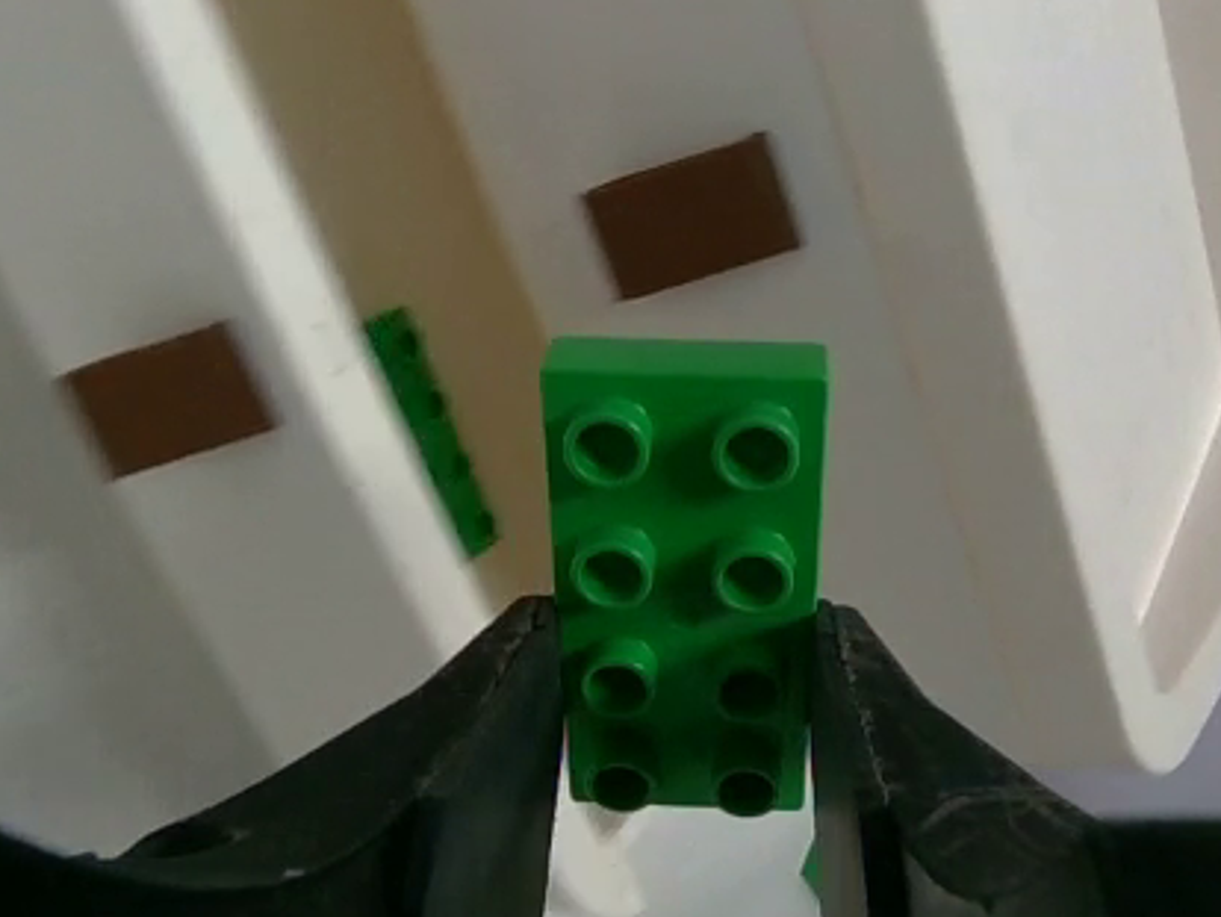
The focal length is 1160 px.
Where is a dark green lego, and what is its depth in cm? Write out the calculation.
Position in the image: (682, 443)
Edge pixels: (556, 574), (815, 581)
Apparent size = sqrt((815 - 556)^2 + (581 - 574)^2) = 259 px
Physical size: about 3.0 cm
Distance from the camera = focal length * physical size / apparent size = 1160 * 3.0 / 259 = 13.4 cm
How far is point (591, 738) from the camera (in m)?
0.15
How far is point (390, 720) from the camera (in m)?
0.10
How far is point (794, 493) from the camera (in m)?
0.13
